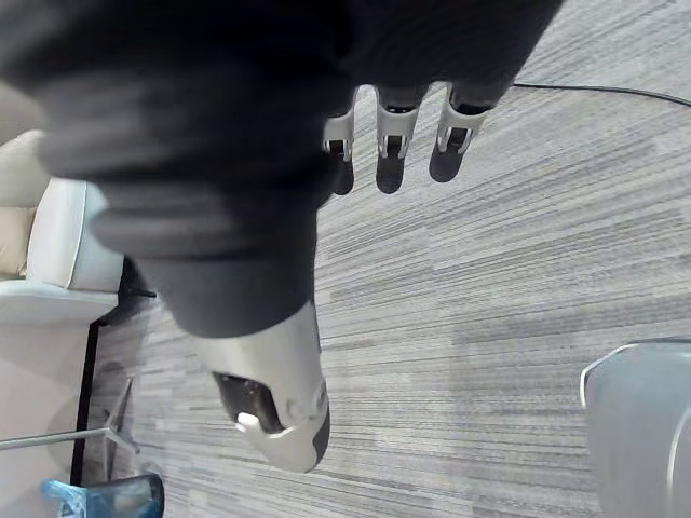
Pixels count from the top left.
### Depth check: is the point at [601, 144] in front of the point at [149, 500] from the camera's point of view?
yes

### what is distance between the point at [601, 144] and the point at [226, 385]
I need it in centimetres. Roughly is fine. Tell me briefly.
Close to 66 cm.

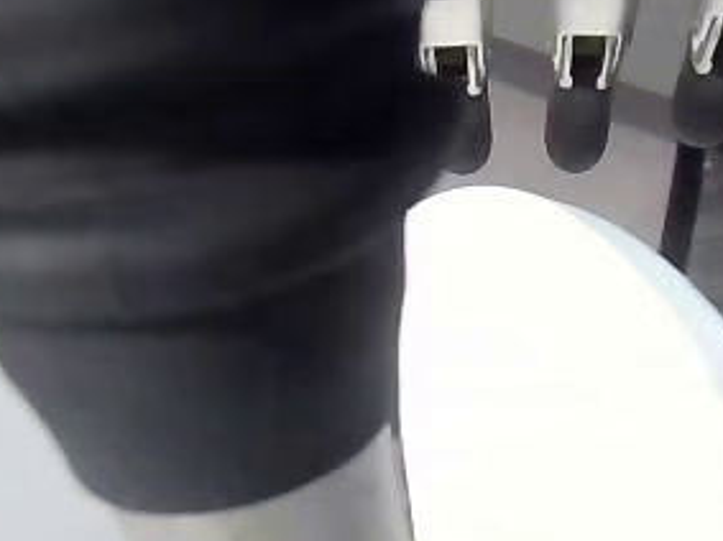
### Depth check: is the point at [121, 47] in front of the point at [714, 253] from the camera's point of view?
yes

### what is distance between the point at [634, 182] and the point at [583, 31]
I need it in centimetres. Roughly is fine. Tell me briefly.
Close to 88 cm.

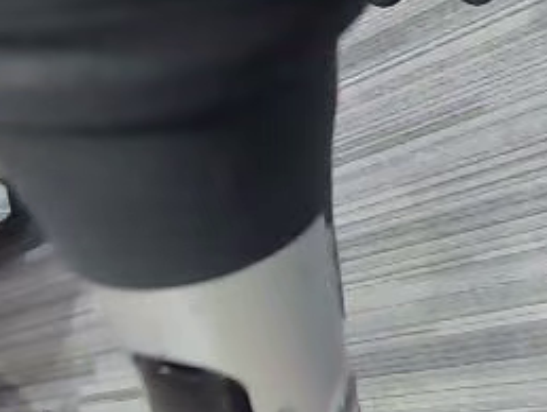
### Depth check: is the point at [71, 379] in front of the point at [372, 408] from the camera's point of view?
no

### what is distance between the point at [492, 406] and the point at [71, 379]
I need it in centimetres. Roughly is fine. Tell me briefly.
Close to 74 cm.

